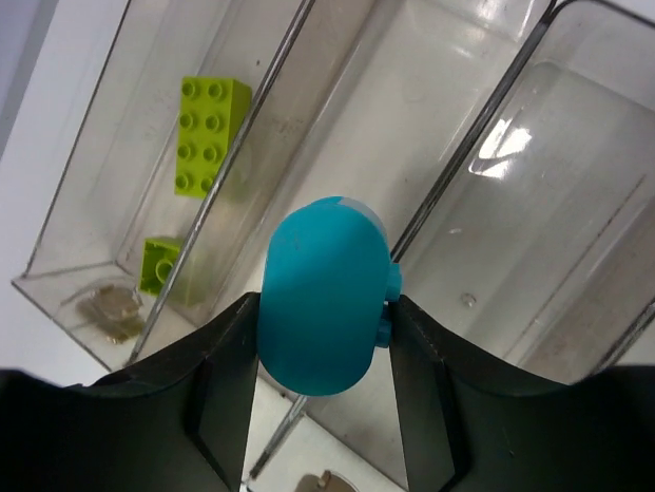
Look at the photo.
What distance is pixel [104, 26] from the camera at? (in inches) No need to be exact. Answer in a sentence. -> Looking through the camera, pixel [104, 26] is about 10 inches away.
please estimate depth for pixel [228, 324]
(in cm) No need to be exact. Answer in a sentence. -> The camera is separated from pixel [228, 324] by 11 centimeters.
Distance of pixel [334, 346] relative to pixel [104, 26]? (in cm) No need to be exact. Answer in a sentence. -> Measured point to point, pixel [104, 26] and pixel [334, 346] are 26 centimeters apart.
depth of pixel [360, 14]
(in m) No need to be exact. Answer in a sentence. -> Pixel [360, 14] is at a depth of 0.21 meters.
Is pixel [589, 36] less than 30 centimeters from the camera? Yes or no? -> yes
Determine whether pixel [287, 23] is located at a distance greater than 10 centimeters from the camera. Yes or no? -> yes
